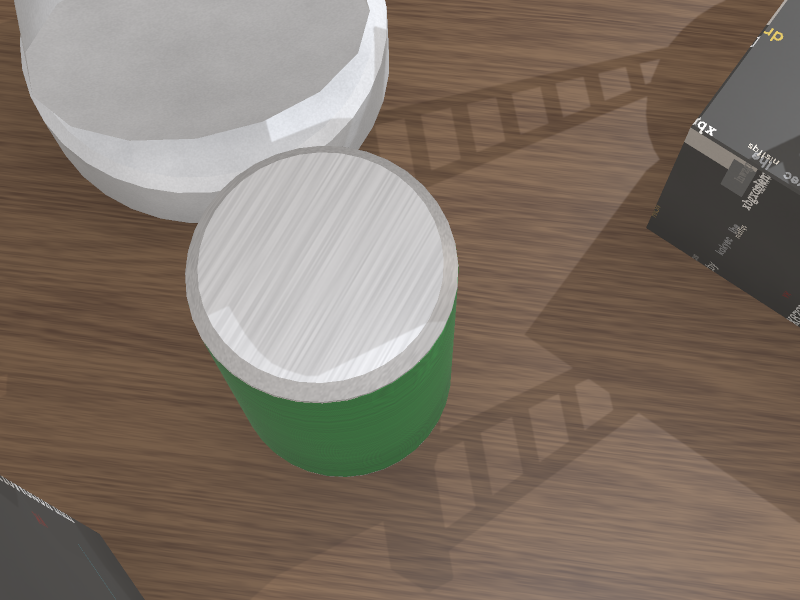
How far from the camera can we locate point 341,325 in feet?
1.055

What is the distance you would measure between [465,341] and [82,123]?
5.93 inches

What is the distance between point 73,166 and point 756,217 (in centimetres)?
24.8

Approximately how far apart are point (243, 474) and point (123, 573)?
0.051 metres

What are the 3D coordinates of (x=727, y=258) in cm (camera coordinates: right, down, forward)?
(11.4, -1.4, 42.5)

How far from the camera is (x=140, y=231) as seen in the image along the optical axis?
1.479 feet

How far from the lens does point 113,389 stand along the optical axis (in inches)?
16.97

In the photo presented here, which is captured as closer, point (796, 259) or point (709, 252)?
point (796, 259)

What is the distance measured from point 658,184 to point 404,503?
0.495ft

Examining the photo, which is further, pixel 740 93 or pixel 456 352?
pixel 456 352

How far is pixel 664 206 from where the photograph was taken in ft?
1.390

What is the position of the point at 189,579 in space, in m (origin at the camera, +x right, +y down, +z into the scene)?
(-0.070, 0.093, 0.409)

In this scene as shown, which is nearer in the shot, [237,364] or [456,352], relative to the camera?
[237,364]

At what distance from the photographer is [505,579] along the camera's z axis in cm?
40.7

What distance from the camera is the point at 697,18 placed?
18.73 inches

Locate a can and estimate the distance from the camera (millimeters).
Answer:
(329,306), 323 millimeters

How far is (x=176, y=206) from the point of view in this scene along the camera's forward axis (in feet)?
1.424

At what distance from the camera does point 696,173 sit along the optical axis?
0.392 m
